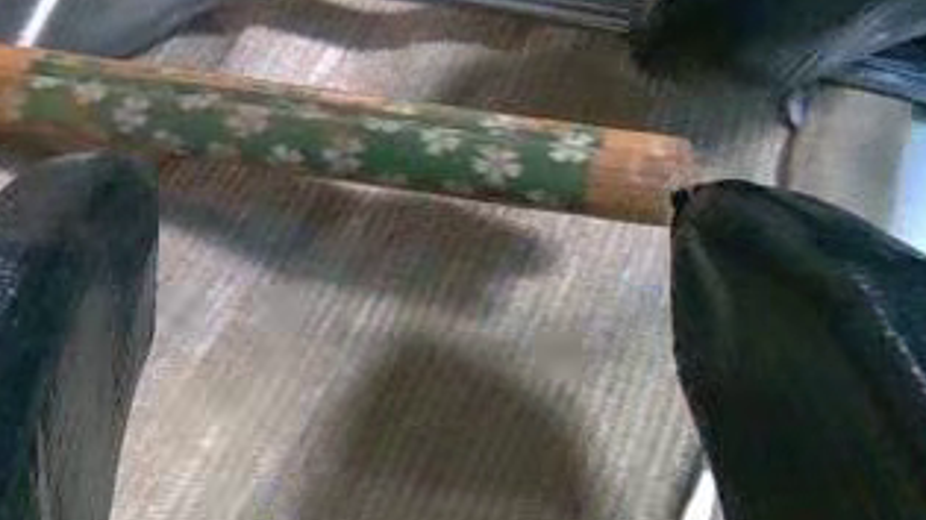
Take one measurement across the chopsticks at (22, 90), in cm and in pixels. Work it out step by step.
Actual size ≈ 1.1 cm
Edges: (15, 143), (29, 50)
Size in the image = √((29 - 15)² + (143 - 50)²) = 94 px
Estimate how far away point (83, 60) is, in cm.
13.5
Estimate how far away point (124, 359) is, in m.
0.099
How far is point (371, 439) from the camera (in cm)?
11.9
